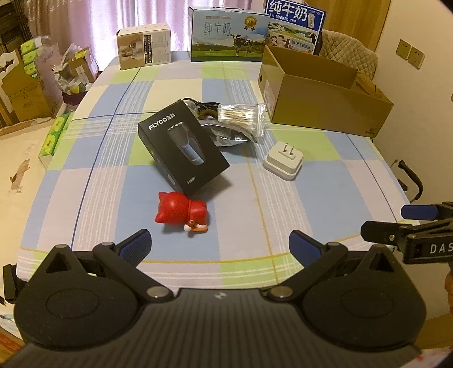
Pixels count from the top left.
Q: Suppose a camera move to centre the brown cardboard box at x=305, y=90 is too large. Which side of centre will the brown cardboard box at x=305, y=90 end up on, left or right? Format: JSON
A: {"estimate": "left"}
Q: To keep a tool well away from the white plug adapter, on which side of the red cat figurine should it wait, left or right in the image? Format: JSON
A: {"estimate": "left"}
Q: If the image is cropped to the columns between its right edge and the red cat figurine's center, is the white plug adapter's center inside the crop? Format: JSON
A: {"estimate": "yes"}
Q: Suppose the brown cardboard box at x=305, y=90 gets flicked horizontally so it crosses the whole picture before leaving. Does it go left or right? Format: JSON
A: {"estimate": "left"}
